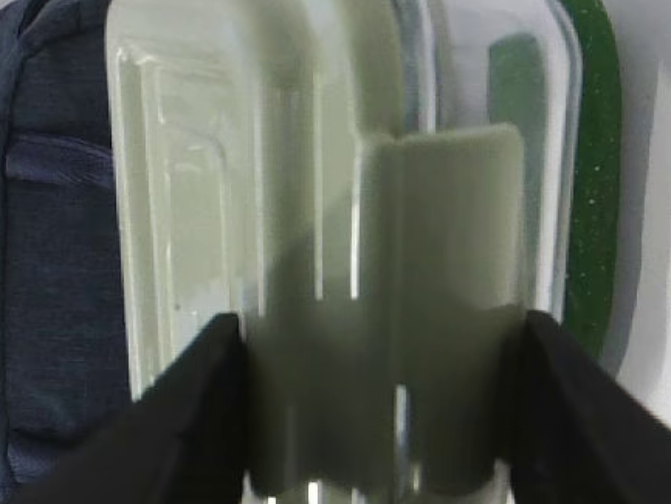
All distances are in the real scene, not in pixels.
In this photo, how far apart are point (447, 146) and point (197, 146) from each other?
50mm

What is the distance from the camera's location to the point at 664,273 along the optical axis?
0.841ft

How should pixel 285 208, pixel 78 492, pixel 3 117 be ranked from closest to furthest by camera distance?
1. pixel 78 492
2. pixel 285 208
3. pixel 3 117

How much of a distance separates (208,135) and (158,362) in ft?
0.202

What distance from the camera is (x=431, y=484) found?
10.3 cm

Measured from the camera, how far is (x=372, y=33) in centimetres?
8.7

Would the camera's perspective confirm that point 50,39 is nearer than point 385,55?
No

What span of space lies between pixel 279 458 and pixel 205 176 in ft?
0.149

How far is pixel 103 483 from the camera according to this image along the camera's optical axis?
78mm

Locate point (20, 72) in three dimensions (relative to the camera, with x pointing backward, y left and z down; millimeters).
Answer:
(-256, 103, -59)

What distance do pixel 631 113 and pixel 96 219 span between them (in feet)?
0.618

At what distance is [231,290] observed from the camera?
0.391ft

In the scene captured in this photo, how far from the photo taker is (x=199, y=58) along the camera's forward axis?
0.114 m

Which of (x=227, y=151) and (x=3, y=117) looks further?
(x=3, y=117)

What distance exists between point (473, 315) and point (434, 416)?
0.55 inches

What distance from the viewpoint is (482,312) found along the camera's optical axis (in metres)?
0.100

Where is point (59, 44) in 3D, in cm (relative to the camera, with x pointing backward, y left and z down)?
(-25.9, 9.2, -7.0)

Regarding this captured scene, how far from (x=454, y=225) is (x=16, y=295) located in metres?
0.216

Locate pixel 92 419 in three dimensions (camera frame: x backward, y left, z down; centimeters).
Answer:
(-28.0, 8.5, 5.9)

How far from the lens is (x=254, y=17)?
0.310 feet

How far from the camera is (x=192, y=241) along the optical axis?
13.4 centimetres

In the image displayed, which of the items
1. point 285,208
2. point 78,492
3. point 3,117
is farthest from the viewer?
point 3,117
